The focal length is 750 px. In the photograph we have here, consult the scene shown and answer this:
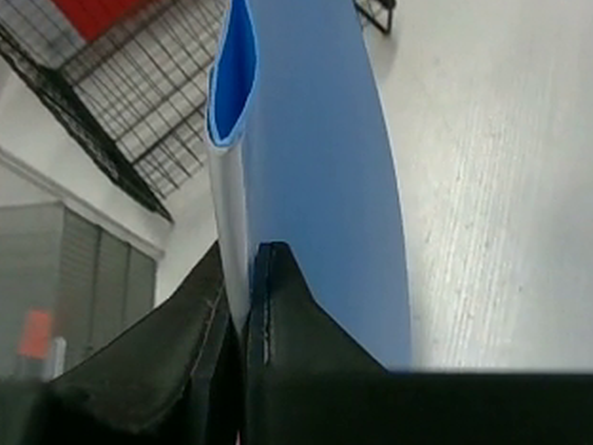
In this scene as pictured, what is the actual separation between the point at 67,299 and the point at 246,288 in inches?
14.88

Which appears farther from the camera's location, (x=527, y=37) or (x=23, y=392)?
(x=527, y=37)

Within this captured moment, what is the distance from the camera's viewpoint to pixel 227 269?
0.386 ft

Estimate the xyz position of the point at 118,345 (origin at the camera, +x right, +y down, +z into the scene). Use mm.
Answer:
(-22, 15, 93)

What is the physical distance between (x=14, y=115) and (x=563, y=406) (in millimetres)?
721

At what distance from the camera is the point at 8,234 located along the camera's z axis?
448 mm

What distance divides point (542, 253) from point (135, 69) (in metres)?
0.383

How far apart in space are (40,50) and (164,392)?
605mm

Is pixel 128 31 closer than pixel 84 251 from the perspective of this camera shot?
No

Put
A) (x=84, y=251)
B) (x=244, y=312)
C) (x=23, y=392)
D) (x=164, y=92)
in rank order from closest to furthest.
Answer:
(x=23, y=392)
(x=244, y=312)
(x=84, y=251)
(x=164, y=92)

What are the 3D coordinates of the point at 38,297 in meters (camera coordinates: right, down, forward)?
(-0.155, 0.045, 0.448)

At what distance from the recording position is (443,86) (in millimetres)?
606

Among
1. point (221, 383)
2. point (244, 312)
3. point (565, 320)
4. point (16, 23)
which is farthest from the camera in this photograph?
point (16, 23)

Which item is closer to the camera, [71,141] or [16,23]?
[16,23]

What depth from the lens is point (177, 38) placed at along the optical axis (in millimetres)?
667

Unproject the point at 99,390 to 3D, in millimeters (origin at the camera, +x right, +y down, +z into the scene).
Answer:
(-20, 17, 75)

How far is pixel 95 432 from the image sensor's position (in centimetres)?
4.3

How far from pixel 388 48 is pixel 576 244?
221 mm

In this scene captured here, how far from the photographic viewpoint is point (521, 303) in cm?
54.6

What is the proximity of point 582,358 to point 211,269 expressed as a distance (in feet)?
1.521

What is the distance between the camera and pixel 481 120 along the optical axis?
1.937 feet

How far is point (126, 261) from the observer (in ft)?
1.823

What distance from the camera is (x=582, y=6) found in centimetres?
59.9
